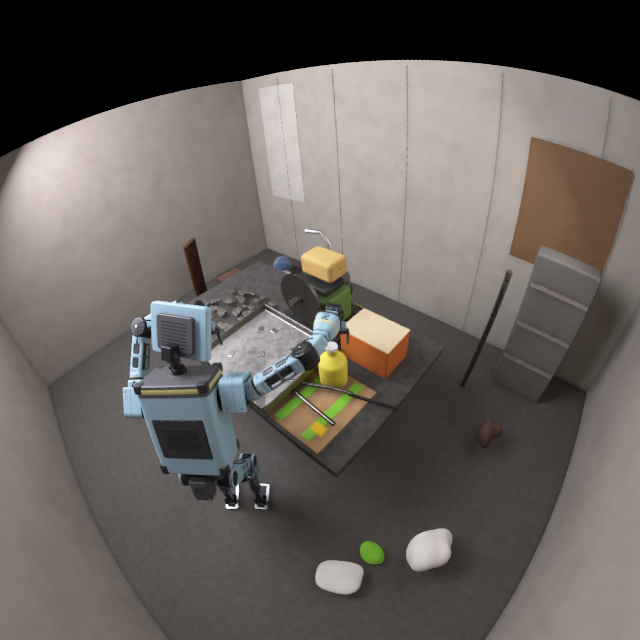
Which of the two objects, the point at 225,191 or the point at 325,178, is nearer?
the point at 325,178

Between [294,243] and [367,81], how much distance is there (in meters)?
2.398

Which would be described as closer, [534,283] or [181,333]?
[181,333]

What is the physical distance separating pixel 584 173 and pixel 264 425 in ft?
10.155

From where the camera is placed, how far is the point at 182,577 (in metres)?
1.539

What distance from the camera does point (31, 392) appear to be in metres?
2.230

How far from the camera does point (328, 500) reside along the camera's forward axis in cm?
198.6

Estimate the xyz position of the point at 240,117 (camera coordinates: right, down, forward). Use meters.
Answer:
(-1.010, -2.574, 3.496)

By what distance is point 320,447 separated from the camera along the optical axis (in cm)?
155.3

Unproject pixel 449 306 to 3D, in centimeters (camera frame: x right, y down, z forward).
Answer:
(131.2, -13.7, 311.6)

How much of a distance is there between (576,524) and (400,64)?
136.34 inches

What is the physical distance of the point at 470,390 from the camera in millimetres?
2575

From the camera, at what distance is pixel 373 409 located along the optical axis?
171.8 cm

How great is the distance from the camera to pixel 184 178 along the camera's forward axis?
3356 millimetres

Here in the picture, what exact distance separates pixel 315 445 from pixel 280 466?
2.712 ft

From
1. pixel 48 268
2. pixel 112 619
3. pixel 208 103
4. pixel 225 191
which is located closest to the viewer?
pixel 112 619

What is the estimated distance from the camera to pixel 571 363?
2.363m

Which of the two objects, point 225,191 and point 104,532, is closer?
point 104,532

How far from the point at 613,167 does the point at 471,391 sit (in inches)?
84.22

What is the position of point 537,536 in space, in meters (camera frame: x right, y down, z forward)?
(1.491, 1.484, 1.524)

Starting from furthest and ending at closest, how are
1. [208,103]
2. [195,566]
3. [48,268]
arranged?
[208,103] > [48,268] > [195,566]

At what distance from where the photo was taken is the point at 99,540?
1.598 metres

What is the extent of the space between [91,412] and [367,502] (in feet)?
8.906
